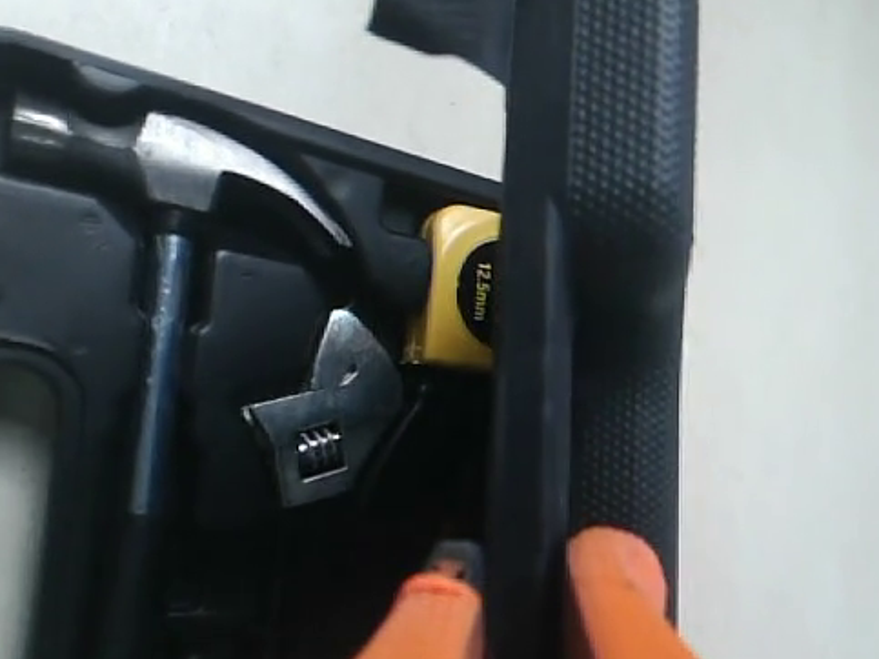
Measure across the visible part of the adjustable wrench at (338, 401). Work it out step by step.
Real size ≈ 5.1 cm
Endpoints: (275, 472), (385, 351)
Apparent size = √((385 − 275)² + (472 − 351)²) = 164 px
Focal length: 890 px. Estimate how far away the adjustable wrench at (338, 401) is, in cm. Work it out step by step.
Distance from the camera = focal length × real size / apparent size = 890 × 5.1 / 164 = 27.7 cm
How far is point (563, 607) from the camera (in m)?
0.111
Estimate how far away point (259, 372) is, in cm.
26.0
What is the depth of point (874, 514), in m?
0.504
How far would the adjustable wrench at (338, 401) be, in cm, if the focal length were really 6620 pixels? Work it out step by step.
Distance from the camera = focal length × real size / apparent size = 6620 × 5.1 / 164 = 205.9 cm
